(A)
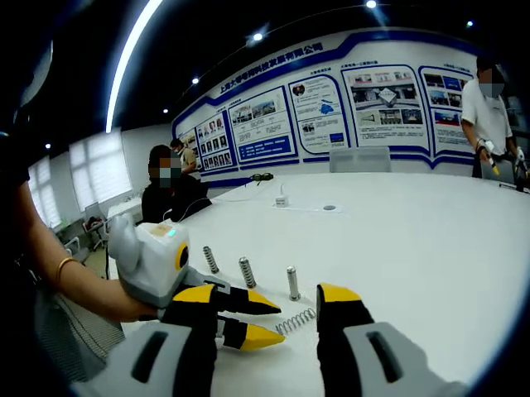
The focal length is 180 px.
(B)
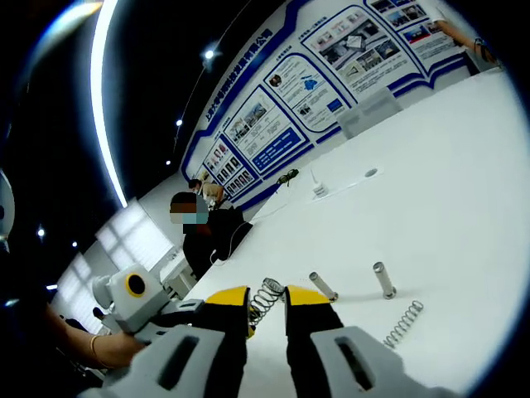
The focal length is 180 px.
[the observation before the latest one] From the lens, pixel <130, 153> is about 10.8 feet away.
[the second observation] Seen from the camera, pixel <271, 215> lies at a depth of 2.5 feet.
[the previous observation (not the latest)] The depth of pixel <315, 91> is 6.1 feet.
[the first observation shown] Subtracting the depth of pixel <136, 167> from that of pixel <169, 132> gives 2.2 feet.
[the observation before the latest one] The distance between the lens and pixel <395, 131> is 4.9 feet.
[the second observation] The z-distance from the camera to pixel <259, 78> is 6.4 feet.
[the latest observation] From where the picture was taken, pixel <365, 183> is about 1.3 feet away.
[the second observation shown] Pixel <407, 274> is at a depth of 0.5 feet.
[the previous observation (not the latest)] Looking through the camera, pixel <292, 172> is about 8.5 feet away.
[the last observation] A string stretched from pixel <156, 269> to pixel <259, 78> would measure 15.1 feet.
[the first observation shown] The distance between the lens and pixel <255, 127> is 8.5 feet.
